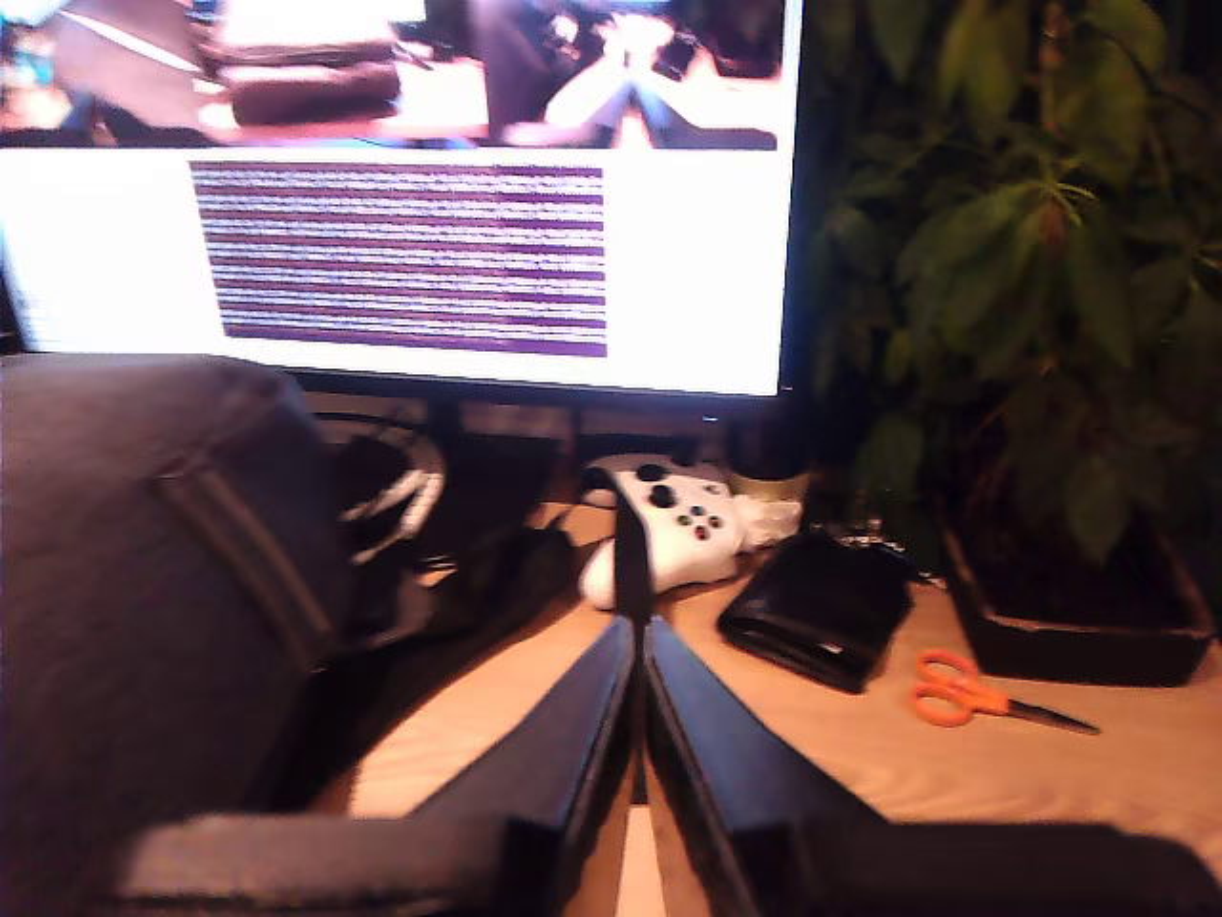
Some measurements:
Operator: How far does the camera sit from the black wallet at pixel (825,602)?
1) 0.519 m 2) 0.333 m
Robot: 1)
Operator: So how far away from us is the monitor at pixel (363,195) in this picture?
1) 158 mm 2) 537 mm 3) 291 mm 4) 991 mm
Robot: 2)
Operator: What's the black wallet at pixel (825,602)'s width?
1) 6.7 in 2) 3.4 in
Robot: 2)
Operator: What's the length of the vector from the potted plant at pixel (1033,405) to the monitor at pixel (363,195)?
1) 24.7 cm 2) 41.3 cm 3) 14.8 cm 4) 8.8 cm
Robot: 2)
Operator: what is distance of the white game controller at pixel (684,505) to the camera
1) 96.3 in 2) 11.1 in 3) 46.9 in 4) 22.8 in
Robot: 4)
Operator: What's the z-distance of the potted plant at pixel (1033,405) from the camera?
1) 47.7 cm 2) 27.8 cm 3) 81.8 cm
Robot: 1)
